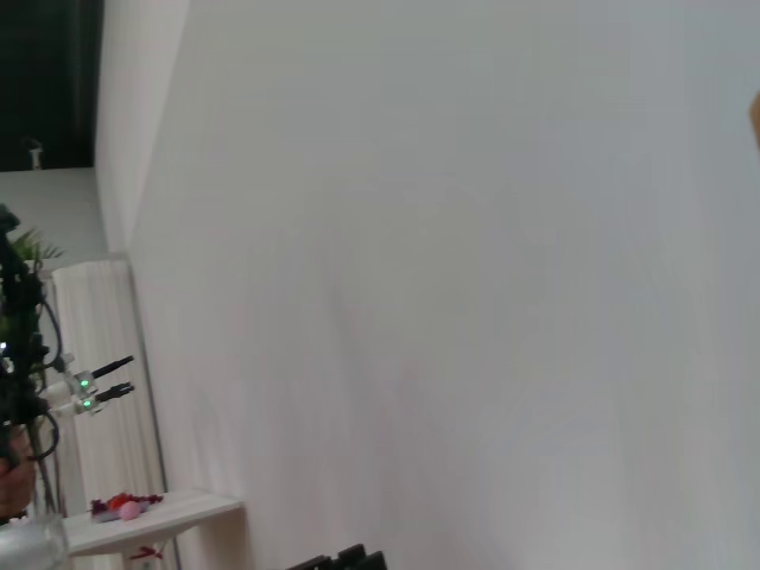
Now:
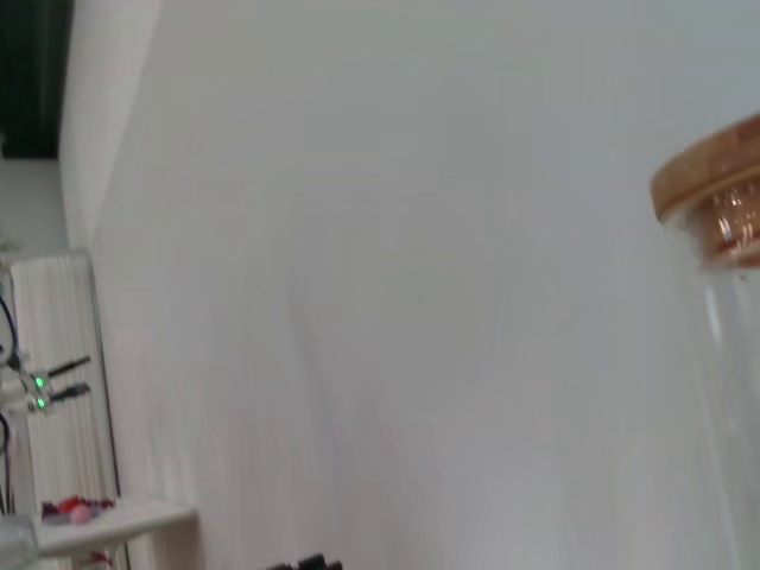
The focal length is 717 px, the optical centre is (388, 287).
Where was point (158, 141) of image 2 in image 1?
[190, 138]
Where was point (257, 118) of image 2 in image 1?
[286, 104]
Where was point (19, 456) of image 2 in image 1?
[68, 456]
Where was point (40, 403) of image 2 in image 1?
[86, 403]
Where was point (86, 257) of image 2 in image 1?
[125, 260]
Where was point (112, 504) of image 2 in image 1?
[159, 499]
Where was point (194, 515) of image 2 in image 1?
[240, 508]
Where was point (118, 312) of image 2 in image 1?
[158, 312]
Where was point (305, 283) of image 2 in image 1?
[341, 267]
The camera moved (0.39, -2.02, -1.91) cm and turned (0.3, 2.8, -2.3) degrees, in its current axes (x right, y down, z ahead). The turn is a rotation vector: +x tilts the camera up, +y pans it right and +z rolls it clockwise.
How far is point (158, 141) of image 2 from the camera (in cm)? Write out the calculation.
Same point in image 1: (190, 138)
Lens distortion: small
Without the rotation = (190, 138) rotated by (-0.3, -2.8, 2.3) degrees = (158, 131)
Disparity in y = 131 − 141 = -10 px
Pixels from centre = 131 − 287 = -156 px
Depth = (focal length × move down − pixels from centre × move ahead) / disparity = (717 × (-2.02) − (-156) × (-1.91)) / (-10) = (-1448.34 − 297.96) / (-10) = -1746.3 / (-10) = 174.6 cm
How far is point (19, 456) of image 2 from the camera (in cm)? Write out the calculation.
Same point in image 1: (68, 456)
Lens distortion: small
Without the rotation = (68, 456) rotated by (-0.3, -2.8, 2.3) degrees = (18, 450)
Disparity in y = 450 − 456 = -6 px, too small to triangulate
Depth by eye ≈ 266.8 cm
